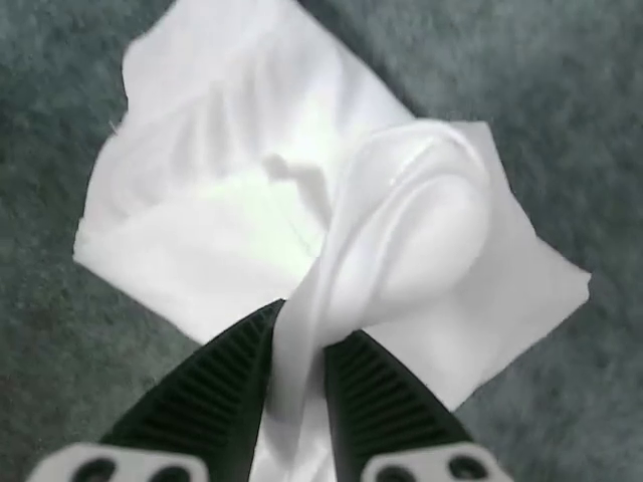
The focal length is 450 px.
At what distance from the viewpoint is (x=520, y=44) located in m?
0.174

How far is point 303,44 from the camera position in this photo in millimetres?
169

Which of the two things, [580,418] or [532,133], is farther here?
[580,418]

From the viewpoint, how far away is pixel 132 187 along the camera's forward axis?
182 millimetres

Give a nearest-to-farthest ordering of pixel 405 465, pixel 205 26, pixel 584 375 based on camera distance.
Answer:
1. pixel 405 465
2. pixel 205 26
3. pixel 584 375

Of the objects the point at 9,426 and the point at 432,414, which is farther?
the point at 9,426

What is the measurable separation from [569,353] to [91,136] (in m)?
0.234

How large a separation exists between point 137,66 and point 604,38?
0.585 ft

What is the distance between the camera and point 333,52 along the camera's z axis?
170 mm

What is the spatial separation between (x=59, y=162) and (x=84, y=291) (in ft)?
0.190

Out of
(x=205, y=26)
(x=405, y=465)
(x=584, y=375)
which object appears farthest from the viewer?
(x=584, y=375)

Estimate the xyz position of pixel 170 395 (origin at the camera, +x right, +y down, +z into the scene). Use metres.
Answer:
(-0.032, 0.030, 0.090)

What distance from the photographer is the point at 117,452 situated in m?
0.072

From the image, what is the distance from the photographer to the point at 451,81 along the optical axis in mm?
178

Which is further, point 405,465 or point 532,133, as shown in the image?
point 532,133

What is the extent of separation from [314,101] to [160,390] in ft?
0.388

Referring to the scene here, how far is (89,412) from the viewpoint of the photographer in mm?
225

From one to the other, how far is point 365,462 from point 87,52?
173 millimetres

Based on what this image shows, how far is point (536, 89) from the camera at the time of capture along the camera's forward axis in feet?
0.588

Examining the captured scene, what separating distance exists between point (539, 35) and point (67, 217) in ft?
0.666

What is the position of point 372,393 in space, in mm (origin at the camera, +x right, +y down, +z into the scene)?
(9, 32, 97)

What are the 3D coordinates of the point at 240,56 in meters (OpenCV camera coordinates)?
(-0.034, -0.069, 0.171)

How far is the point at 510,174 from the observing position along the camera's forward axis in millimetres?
190
